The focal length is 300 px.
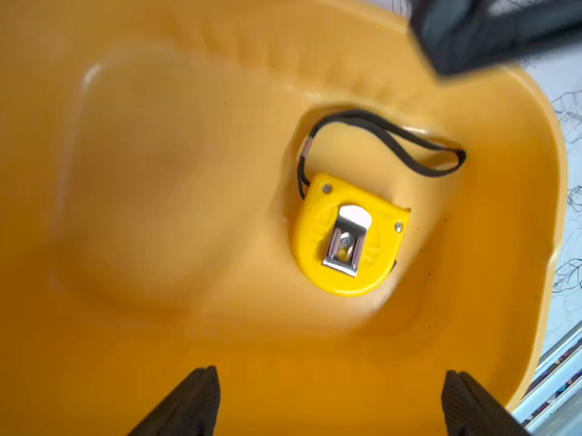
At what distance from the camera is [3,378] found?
5.34 inches

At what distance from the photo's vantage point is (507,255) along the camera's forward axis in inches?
6.08

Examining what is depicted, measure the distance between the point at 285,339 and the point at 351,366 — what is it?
0.045 meters

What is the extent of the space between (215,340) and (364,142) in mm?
141

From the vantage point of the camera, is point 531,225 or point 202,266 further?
point 202,266

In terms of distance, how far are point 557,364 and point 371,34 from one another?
31.0cm

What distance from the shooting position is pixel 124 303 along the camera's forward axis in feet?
0.612

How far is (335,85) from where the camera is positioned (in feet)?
0.522

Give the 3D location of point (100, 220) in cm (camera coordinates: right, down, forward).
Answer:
(-10.0, 0.1, 18.0)

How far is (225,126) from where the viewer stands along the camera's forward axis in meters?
0.170

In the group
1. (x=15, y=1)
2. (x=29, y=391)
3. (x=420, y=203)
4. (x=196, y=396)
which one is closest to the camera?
(x=196, y=396)

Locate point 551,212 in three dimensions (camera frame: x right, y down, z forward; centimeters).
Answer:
(12.7, -0.3, 13.1)

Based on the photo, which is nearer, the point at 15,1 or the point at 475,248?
the point at 15,1

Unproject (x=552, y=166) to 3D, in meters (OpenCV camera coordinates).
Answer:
(0.123, -0.023, 0.126)

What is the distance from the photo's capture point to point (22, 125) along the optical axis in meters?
0.142

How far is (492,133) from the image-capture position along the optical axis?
146 millimetres

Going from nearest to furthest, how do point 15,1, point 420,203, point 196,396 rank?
point 196,396, point 15,1, point 420,203

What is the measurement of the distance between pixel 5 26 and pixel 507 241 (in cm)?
23.4

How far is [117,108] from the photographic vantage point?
0.166 metres

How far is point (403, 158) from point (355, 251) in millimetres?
66

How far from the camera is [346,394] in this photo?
0.169 m

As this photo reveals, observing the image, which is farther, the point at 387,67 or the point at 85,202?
the point at 85,202

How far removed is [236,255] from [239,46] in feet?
0.346
